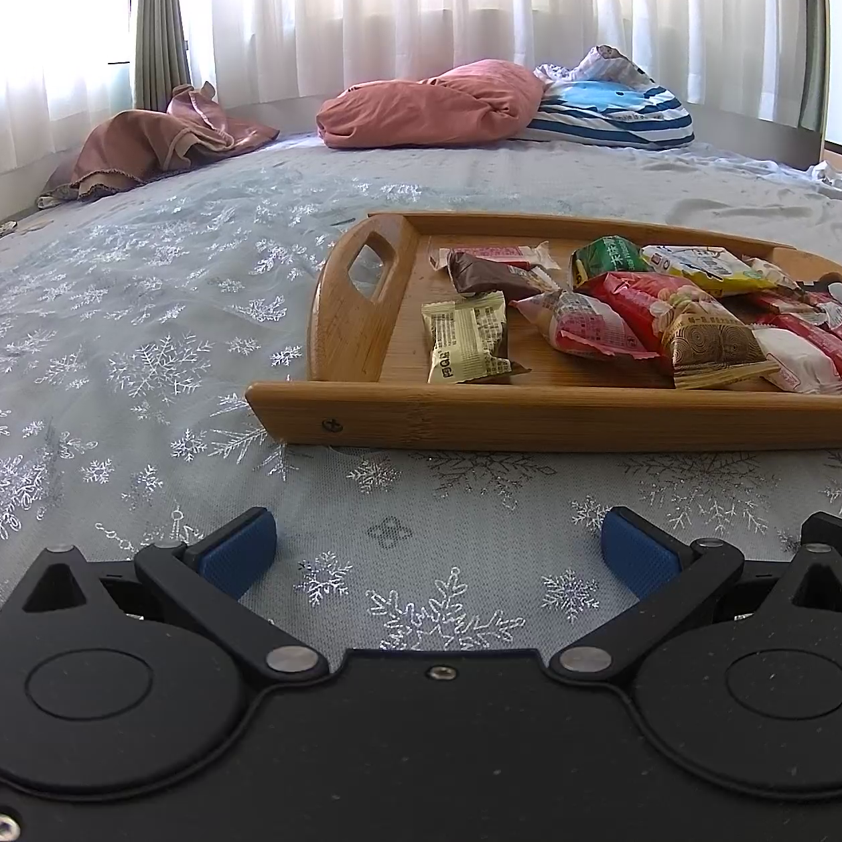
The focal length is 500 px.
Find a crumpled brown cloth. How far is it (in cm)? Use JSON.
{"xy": [157, 146], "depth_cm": 96.0}
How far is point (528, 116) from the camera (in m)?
1.01
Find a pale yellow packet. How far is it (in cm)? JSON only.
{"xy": [465, 337], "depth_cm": 21.5}
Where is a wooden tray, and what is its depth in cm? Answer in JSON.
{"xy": [579, 427], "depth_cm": 17.4}
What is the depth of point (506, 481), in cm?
17.1
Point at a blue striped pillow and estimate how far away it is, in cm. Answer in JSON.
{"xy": [613, 112], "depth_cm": 109.4}
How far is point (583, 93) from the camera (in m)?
1.14
